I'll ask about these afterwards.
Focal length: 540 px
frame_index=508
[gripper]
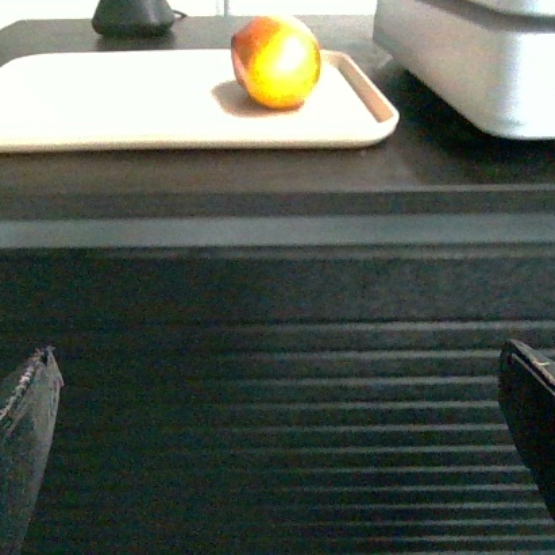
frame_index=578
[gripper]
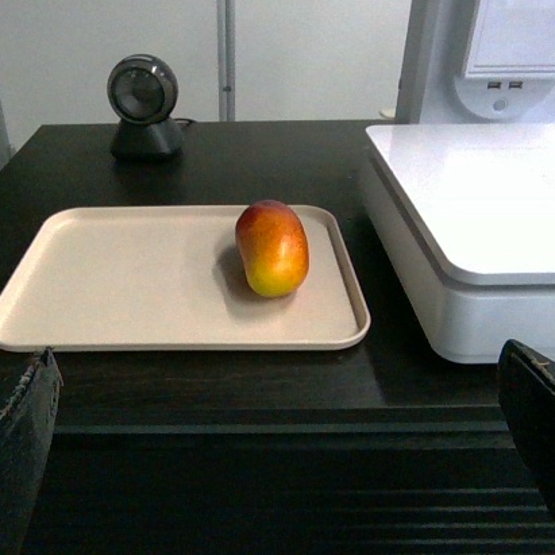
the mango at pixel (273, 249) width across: 5.8 centimeters
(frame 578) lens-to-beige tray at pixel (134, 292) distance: 47.8 centimeters
